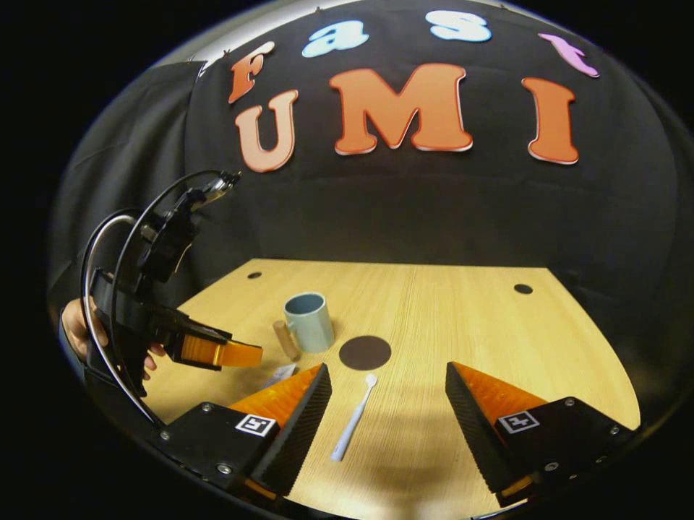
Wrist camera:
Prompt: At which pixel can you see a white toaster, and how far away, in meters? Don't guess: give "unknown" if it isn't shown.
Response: unknown

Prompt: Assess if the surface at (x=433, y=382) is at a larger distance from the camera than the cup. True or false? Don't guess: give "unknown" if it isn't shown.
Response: False

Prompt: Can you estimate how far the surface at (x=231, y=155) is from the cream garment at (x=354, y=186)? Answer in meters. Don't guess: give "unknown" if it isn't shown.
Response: unknown

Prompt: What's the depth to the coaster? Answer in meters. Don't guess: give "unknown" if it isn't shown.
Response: The depth is 0.34 m.

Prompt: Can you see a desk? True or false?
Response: True

